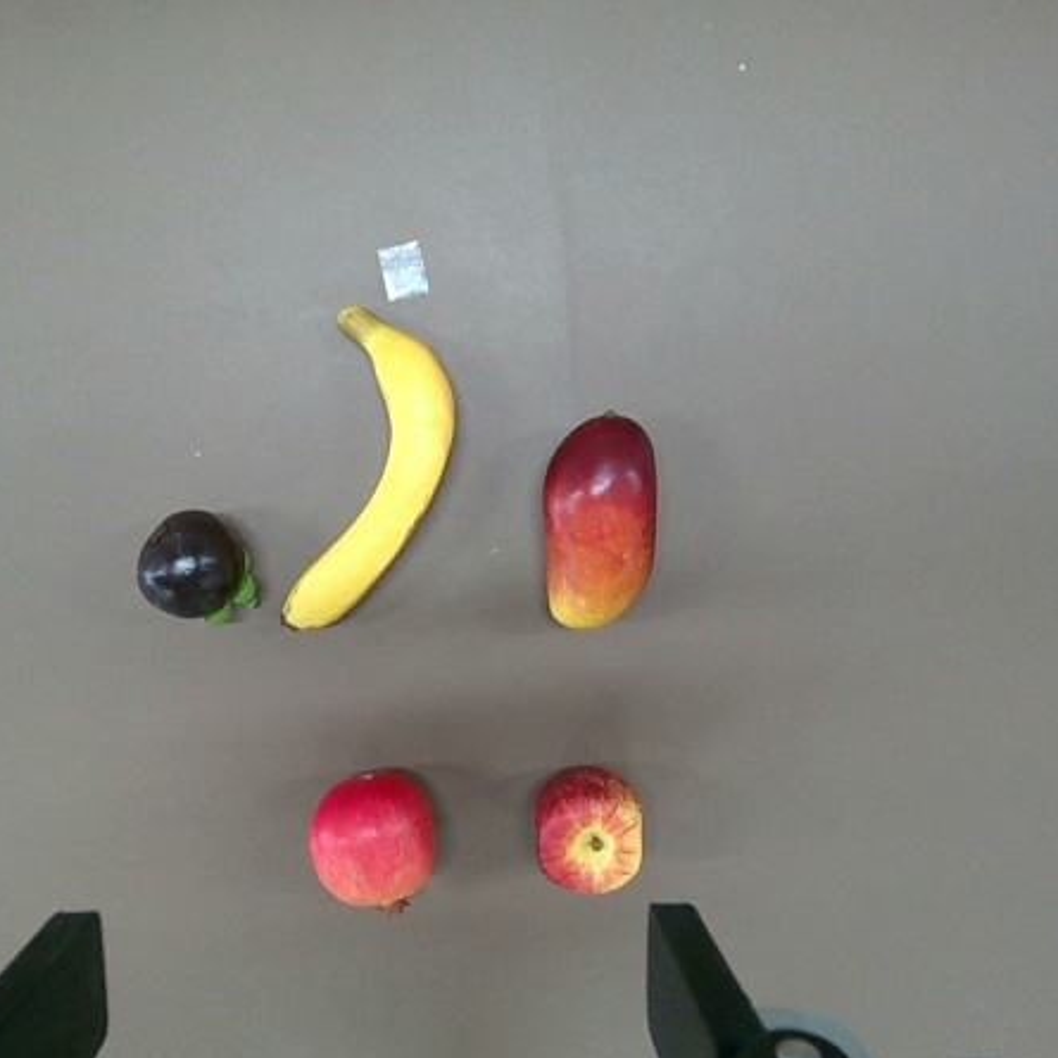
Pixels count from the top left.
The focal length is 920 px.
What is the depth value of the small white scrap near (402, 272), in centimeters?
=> I'd estimate 53 cm.
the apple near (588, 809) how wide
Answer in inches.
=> Best guess: 2 in.
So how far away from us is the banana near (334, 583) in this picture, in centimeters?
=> The camera is 54 cm from the banana near (334, 583).
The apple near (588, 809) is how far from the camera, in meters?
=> I'd estimate 0.53 m.
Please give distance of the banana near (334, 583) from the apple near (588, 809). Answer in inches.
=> Around 8 in, point to point.
